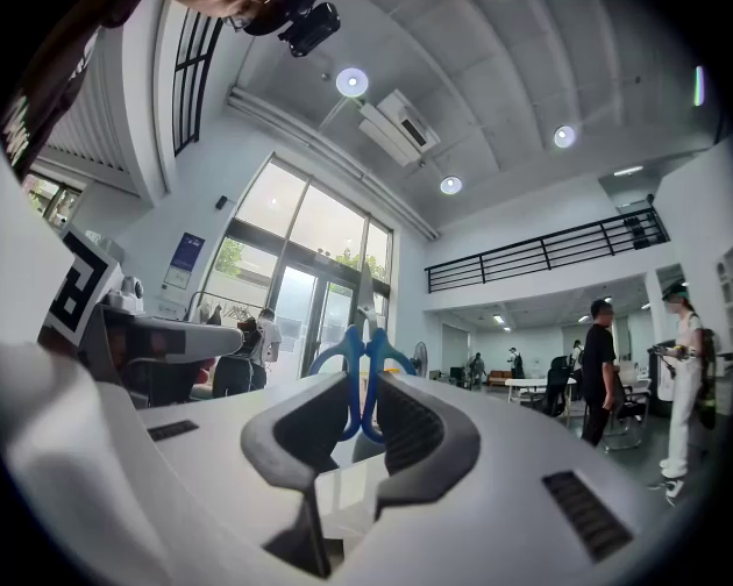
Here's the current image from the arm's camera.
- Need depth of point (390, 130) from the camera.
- ~8.3 feet
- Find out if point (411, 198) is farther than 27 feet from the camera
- no
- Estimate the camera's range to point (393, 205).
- ~12.8 feet
